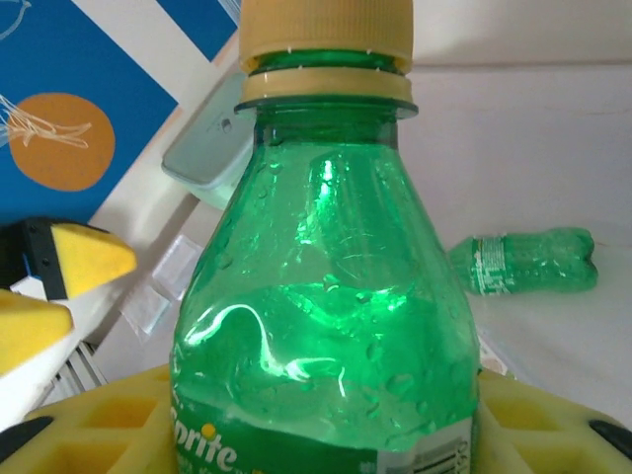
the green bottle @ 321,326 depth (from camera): 6 centimetres
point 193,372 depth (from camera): 6 centimetres
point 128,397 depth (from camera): 7 centimetres
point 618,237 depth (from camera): 37 centimetres
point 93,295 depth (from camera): 75 centimetres
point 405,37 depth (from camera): 7 centimetres
